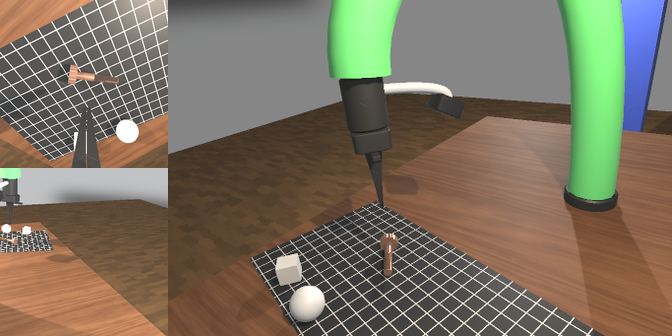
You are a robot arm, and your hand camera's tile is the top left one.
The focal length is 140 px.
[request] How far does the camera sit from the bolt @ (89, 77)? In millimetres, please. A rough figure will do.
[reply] 216 mm
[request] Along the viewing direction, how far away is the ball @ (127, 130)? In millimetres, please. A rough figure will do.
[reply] 257 mm
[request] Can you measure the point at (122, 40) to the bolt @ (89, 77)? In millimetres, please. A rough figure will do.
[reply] 74 mm
